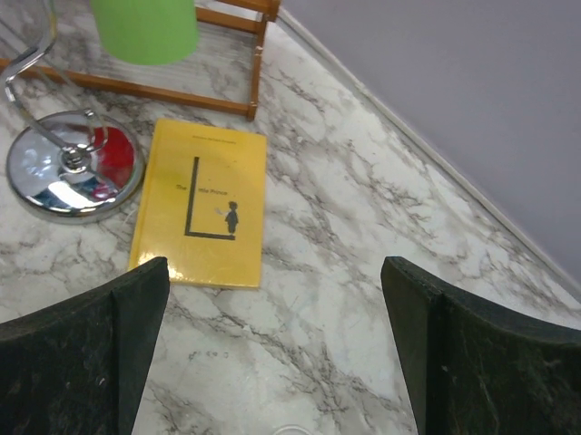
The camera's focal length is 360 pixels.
Query: What does the yellow book measure across?
Result: 146 millimeters
Query: What's the range from the camera to the yellow book?
Result: 443 millimeters
